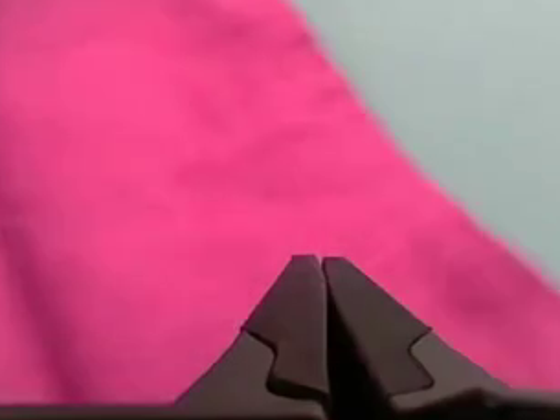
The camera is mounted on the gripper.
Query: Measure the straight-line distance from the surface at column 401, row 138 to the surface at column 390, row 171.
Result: 20 mm
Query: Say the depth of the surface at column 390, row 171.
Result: 208 mm
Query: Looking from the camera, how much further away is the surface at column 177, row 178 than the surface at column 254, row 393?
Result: 128 mm
